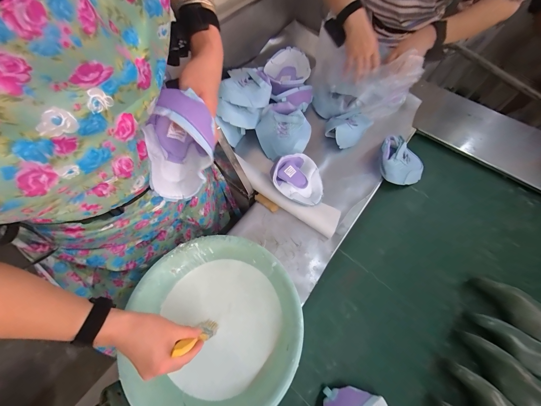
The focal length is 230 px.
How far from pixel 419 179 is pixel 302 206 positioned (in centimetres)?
38.7

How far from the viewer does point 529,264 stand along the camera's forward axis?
0.581 meters

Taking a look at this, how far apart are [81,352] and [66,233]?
3.636 feet

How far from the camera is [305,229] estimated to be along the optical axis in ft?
1.969

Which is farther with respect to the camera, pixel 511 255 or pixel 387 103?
pixel 387 103

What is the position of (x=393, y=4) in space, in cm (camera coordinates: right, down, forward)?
(36.4, -58.5, 67.8)

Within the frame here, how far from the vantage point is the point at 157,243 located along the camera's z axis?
48.4cm

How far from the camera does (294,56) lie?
2.364 feet

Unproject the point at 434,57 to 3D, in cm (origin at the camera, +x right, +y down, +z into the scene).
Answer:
(46.6, -41.4, 65.1)

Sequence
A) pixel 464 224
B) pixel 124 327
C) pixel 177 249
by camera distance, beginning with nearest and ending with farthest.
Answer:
1. pixel 124 327
2. pixel 177 249
3. pixel 464 224

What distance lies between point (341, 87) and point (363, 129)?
161 mm

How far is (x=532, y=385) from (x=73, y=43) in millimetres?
832

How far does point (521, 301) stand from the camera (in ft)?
1.661

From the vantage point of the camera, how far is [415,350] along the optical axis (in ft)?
1.680

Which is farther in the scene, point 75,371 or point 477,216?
point 75,371

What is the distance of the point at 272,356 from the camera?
43.0cm

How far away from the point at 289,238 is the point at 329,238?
0.099 m

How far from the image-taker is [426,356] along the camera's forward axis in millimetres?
505

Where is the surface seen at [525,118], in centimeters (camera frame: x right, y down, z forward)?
(102.9, -34.2, 92.6)

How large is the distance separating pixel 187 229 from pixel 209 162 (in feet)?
1.008

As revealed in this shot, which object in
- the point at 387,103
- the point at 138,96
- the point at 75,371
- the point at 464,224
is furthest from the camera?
the point at 75,371

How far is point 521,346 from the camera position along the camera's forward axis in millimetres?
479

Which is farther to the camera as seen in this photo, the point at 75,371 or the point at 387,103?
the point at 75,371
